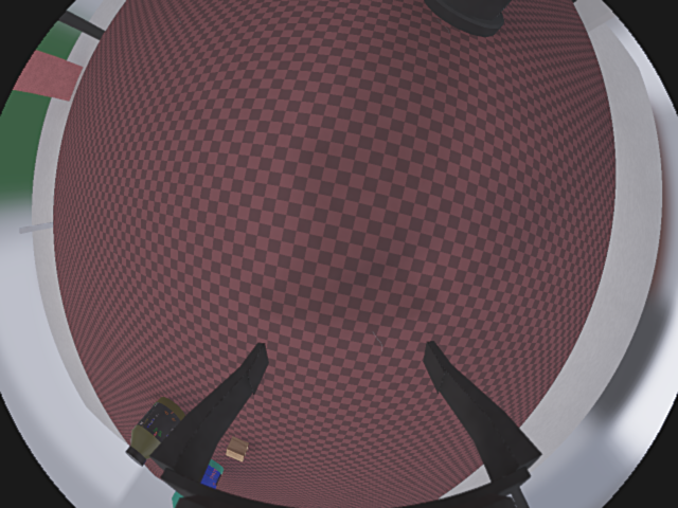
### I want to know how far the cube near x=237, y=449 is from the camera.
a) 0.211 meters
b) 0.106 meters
a) 0.211 meters

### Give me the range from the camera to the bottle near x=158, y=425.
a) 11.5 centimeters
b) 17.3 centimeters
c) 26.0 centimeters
b) 17.3 centimeters

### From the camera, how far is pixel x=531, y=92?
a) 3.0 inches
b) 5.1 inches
b) 5.1 inches

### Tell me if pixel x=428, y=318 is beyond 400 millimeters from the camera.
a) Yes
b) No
b) No

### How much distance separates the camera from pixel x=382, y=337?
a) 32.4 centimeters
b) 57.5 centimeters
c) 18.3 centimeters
c) 18.3 centimeters

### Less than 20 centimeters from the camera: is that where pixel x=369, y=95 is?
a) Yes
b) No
a) Yes

